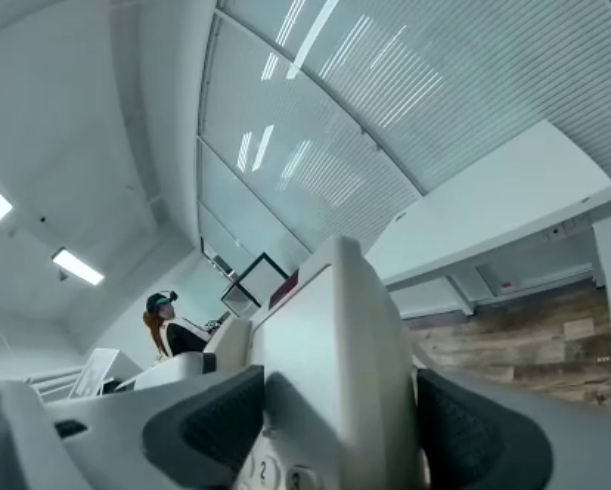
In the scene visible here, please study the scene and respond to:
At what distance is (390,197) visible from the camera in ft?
3.640

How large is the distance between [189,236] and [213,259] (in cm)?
68.3

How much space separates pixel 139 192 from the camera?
330.3 cm

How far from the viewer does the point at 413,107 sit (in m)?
0.775

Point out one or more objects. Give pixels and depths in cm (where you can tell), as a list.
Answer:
- person (167,321)
- table (509,208): 34.7 cm

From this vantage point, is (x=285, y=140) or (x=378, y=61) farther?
(x=285, y=140)

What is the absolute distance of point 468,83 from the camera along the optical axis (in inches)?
22.98

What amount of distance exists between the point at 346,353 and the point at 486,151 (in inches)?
40.35

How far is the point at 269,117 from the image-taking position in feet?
4.218

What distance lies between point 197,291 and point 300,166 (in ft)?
13.305

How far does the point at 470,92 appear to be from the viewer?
600mm

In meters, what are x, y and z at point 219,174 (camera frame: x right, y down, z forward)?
(-0.860, -0.691, 2.129)

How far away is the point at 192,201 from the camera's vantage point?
3.048 meters

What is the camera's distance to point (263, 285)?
2109 millimetres

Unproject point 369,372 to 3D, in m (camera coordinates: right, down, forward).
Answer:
(0.019, 0.039, 0.061)

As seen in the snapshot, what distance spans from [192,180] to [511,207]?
2972 millimetres

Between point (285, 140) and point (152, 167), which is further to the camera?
point (152, 167)

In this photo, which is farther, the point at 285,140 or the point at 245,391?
the point at 285,140
